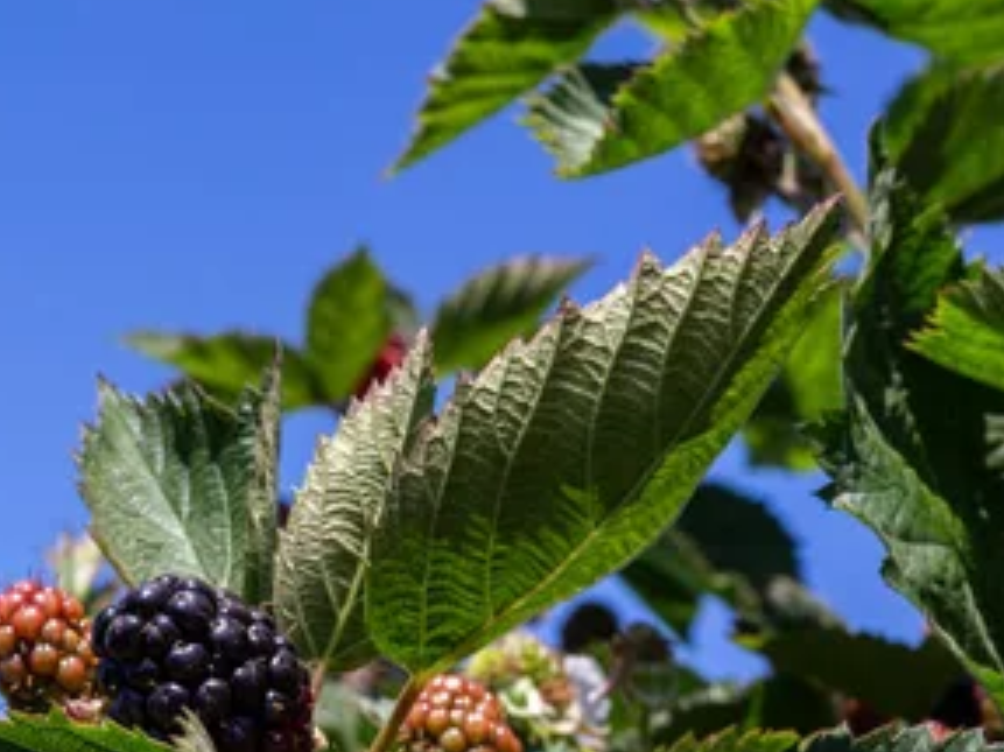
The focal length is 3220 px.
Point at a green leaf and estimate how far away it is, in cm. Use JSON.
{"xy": [585, 442], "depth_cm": 30.0}
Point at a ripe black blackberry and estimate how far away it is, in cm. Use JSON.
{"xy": [208, 676], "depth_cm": 29.5}
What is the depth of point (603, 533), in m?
0.303
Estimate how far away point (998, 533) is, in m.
0.366
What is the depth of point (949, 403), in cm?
37.0
